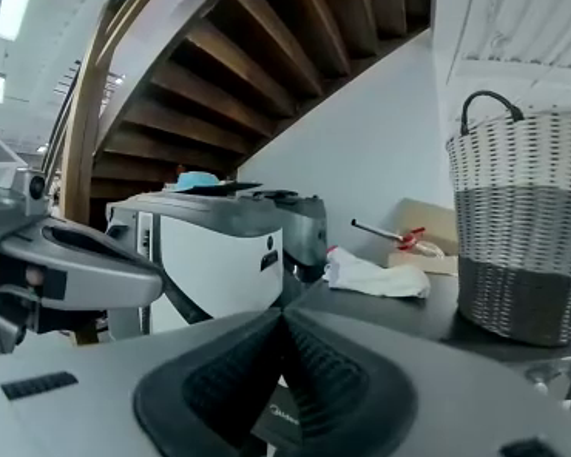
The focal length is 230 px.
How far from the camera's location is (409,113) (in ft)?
4.901

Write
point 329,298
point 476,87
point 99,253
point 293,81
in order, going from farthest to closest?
point 476,87 > point 293,81 > point 329,298 > point 99,253

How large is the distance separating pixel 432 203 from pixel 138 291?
1.856 meters

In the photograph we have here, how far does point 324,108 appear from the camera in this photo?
5.606 ft

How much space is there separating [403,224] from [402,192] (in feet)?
0.856

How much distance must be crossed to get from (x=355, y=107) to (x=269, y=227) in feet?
4.459

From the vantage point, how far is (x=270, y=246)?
86.4 cm

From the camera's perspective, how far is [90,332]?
1.150 meters

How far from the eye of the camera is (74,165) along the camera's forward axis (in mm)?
987

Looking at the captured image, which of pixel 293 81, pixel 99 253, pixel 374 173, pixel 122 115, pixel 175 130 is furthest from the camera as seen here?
pixel 374 173

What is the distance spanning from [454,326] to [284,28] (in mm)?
1485

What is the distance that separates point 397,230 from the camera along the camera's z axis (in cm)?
158.2

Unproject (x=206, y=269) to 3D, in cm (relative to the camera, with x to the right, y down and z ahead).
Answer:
(-23.2, 12.4, 66.3)

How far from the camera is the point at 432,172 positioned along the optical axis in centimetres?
151.1

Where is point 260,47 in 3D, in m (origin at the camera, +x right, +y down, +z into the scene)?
(-0.143, -1.008, 1.052)

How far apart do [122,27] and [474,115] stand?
13.244 ft

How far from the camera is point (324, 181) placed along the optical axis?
71.26 inches

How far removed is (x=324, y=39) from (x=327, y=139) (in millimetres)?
764

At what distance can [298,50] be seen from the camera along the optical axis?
1183 mm

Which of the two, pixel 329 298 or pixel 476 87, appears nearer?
pixel 329 298

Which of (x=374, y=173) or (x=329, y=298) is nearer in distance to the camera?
(x=329, y=298)

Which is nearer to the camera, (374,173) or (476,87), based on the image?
(374,173)

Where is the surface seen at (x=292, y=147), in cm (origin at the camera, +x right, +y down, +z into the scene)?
(6.0, -68.0, 186.0)
